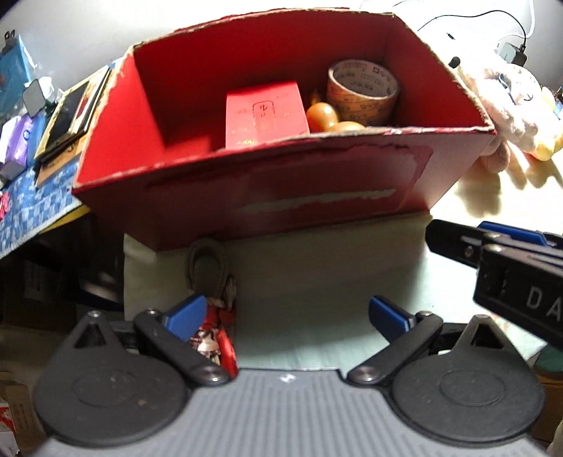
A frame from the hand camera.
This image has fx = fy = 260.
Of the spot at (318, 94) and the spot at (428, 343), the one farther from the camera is the spot at (318, 94).
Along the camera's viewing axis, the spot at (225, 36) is 21.3 centimetres out.
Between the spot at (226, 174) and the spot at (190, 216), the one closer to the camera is the spot at (226, 174).
